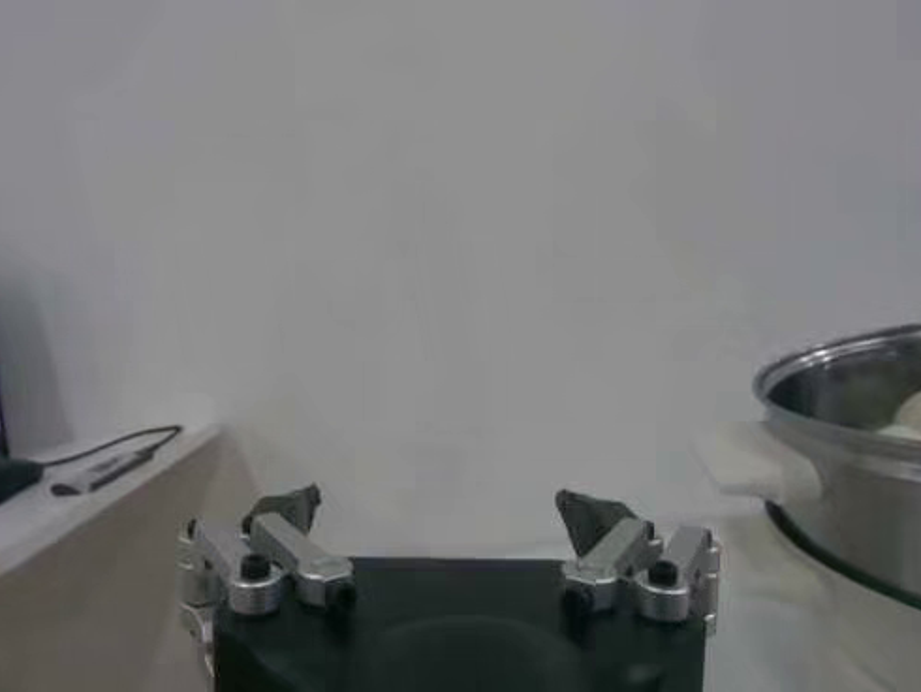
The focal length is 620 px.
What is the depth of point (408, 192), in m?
0.66
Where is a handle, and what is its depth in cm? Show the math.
Location: (756, 467)
Edge pixels: (696, 450), (817, 470)
Size in the image = sqrt((817 - 696)^2 + (470 - 450)^2) = 123 px
Actual size: about 6.3 cm
Depth = focal length * actual size / size in the image = 620 * 6.3 / 123 = 31.8 cm
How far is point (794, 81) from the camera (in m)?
0.59
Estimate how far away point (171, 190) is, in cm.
69.8
